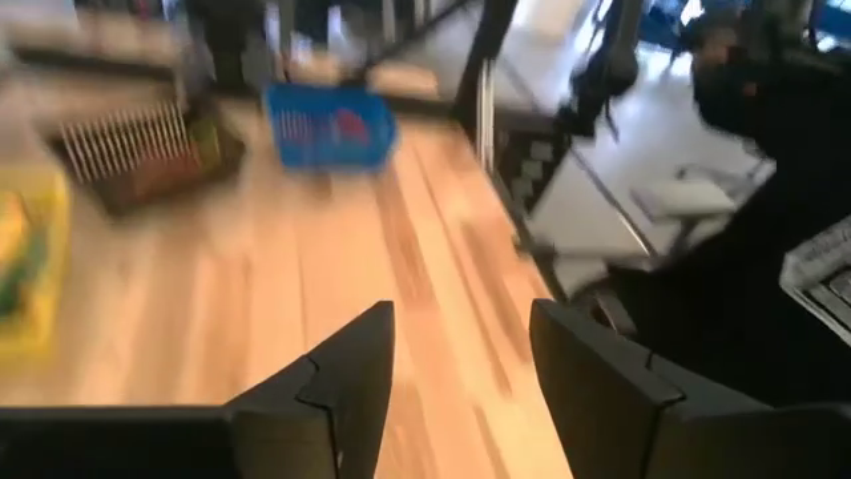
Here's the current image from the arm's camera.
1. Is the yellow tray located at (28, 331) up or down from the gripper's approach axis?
Down
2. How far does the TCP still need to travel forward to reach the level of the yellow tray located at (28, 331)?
0.142 m
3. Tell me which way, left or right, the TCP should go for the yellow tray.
Left
